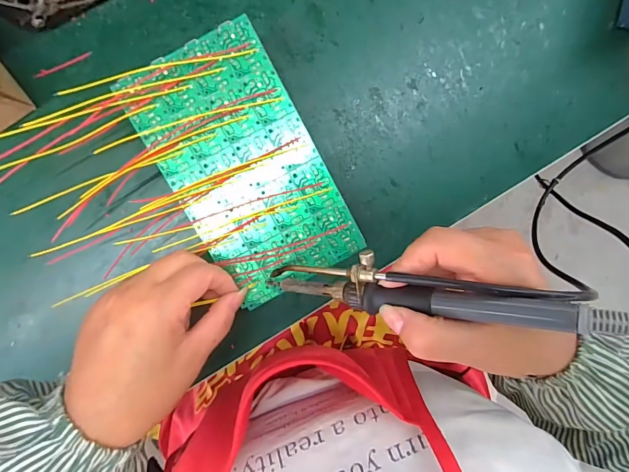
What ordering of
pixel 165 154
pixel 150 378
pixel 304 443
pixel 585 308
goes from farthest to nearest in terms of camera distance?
pixel 165 154 > pixel 304 443 > pixel 150 378 > pixel 585 308

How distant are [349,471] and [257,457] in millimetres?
60

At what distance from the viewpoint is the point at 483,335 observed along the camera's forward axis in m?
0.194

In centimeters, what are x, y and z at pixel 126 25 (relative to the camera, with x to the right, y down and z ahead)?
(-14.9, -16.7, 31.6)

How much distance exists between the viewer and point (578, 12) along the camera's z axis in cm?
33.4

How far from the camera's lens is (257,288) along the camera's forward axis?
288mm

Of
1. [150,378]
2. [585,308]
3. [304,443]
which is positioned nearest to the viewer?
[585,308]

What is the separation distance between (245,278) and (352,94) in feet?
0.587

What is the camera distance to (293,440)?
9.96 inches

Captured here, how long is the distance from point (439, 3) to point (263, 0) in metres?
0.147

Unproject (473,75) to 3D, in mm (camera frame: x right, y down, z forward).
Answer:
(140, -140, 334)

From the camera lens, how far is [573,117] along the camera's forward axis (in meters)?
0.346

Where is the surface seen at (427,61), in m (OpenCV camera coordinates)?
(0.098, -0.150, 0.330)

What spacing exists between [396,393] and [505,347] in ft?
0.282

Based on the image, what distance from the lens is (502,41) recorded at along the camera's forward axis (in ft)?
1.095

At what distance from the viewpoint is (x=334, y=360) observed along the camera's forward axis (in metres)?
0.245

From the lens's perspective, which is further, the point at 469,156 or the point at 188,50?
the point at 469,156

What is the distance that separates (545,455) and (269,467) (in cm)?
16.7

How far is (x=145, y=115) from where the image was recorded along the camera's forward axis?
0.889 feet

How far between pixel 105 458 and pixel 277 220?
0.170 meters

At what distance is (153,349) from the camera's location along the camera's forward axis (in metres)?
0.217

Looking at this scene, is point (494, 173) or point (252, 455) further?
point (494, 173)

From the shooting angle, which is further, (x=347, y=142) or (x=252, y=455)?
(x=347, y=142)
